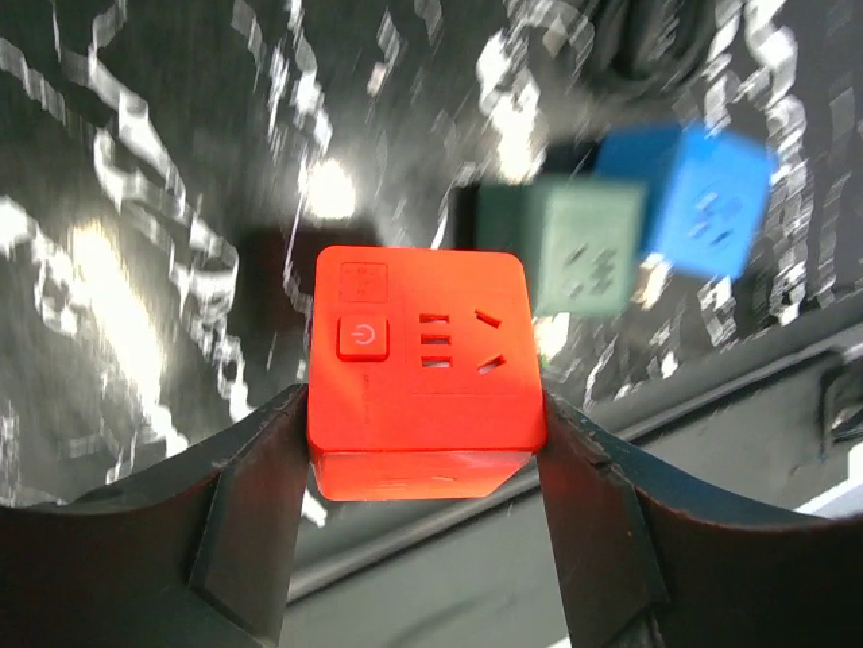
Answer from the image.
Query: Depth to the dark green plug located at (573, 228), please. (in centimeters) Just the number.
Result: 21.1
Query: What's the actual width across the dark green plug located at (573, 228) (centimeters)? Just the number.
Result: 7.0
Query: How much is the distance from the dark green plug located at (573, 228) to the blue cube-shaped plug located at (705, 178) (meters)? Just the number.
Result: 0.068
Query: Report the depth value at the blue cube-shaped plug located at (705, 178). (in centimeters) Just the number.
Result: 22.6
